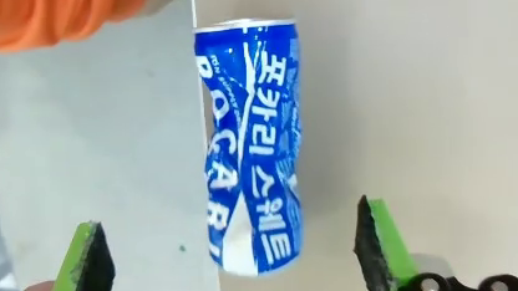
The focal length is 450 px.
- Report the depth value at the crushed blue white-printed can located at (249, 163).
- Around 21.2 centimeters
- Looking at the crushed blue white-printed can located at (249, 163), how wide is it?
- Around 4.8 centimeters
